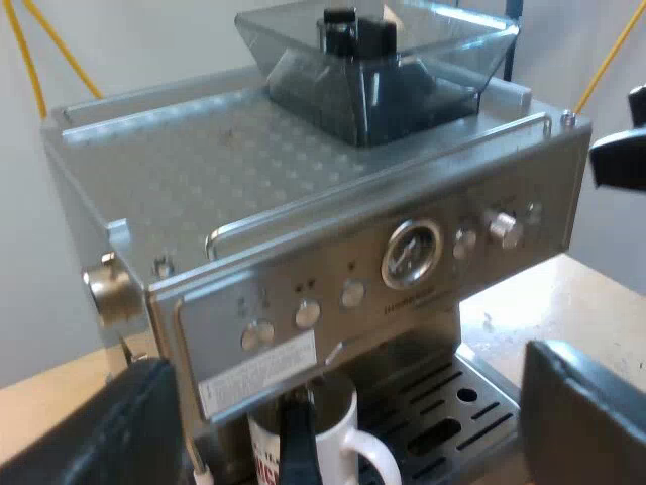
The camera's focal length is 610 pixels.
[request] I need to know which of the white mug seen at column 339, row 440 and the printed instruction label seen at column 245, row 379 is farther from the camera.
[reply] Checking the white mug seen at column 339, row 440 against the printed instruction label seen at column 245, row 379, the farther from the camera turns out to be the white mug.
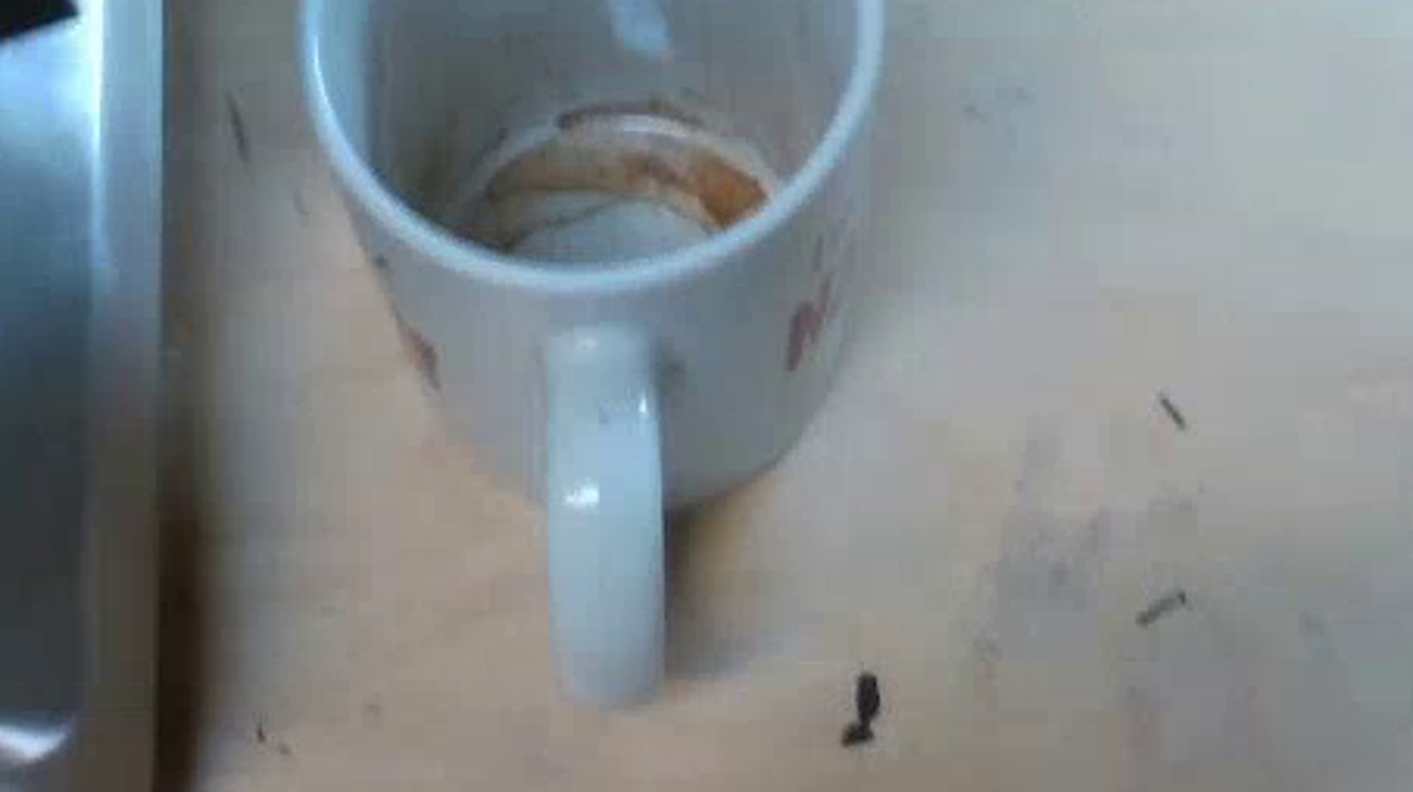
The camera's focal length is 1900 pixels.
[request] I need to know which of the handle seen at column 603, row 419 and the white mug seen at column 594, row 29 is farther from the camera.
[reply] Checking the handle seen at column 603, row 419 against the white mug seen at column 594, row 29, the farther from the camera turns out to be the white mug.
